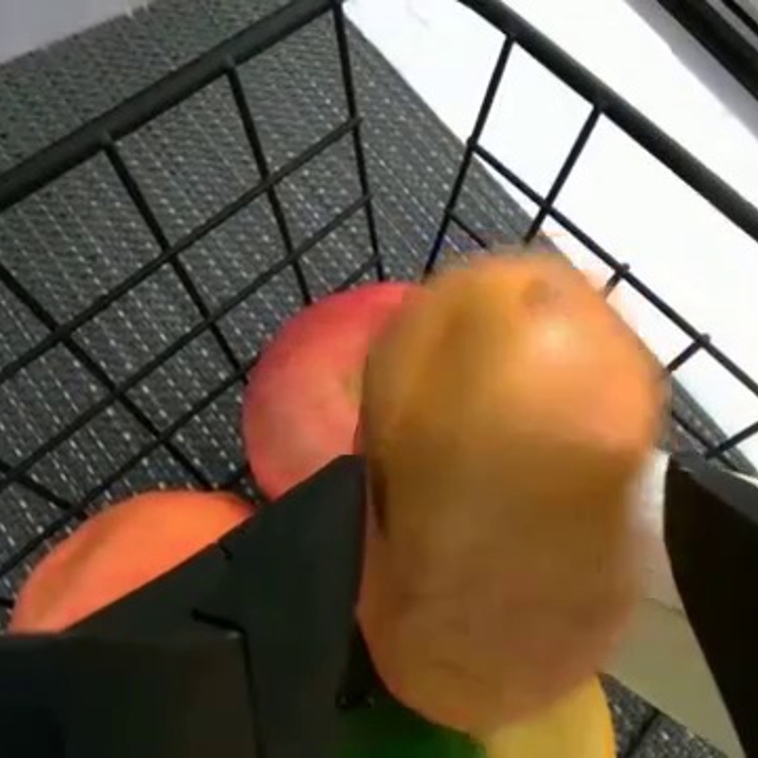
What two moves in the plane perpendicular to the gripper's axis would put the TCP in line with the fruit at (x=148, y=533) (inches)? 3.4 to the left / 1.4 down
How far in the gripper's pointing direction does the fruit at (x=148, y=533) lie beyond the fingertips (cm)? 4.0
